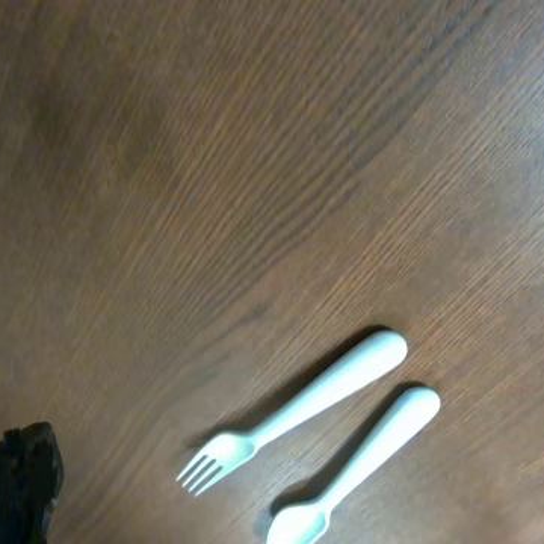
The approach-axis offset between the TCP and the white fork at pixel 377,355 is 0.13 m.
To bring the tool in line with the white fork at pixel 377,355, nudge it right.
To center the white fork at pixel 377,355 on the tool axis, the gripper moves 0.04 m right and 0.07 m down.
